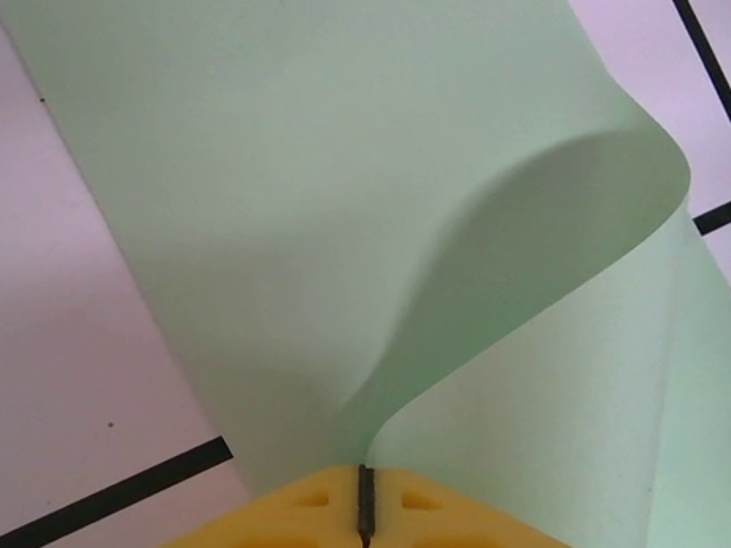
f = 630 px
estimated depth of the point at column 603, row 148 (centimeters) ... 12
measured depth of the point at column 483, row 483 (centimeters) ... 11
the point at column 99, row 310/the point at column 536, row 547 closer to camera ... point at column 536, row 547
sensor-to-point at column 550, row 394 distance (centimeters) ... 11
